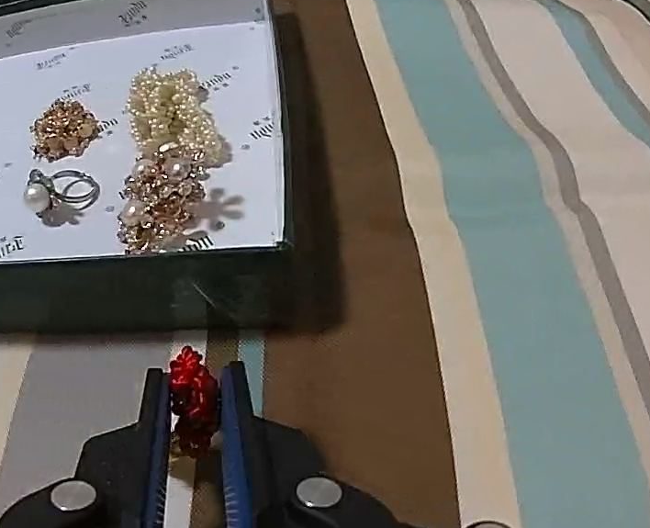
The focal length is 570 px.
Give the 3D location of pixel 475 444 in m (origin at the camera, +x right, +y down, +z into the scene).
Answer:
(0.042, 0.047, 0.142)

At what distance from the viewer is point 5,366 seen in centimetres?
15.4

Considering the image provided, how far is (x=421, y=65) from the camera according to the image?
10.44 inches

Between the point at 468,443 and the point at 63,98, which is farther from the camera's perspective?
the point at 63,98

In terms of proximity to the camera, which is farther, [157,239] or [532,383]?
[157,239]

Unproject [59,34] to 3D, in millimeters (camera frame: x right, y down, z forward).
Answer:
(-151, -137, 286)

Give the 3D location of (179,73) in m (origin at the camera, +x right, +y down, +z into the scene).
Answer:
(-0.065, -0.089, 0.244)

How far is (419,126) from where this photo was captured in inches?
9.10

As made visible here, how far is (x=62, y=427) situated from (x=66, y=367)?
0.02 m

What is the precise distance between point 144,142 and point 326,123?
0.07 meters

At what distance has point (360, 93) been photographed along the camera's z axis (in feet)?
0.81

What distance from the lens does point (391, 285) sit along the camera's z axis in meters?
0.18

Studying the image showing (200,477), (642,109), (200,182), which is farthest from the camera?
(642,109)

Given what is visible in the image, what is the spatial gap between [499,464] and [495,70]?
0.20m

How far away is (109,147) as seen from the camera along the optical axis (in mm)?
225

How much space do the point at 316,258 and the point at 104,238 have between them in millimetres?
76

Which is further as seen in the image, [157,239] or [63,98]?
[63,98]

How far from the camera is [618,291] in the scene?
0.583 ft

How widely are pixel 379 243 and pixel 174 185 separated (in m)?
0.07

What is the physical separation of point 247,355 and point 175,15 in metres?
0.22

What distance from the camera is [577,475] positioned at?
13.6cm

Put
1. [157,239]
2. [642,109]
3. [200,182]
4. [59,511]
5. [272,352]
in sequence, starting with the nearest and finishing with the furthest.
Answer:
[59,511], [272,352], [157,239], [200,182], [642,109]

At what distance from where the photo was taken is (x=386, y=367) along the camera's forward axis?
15.7cm
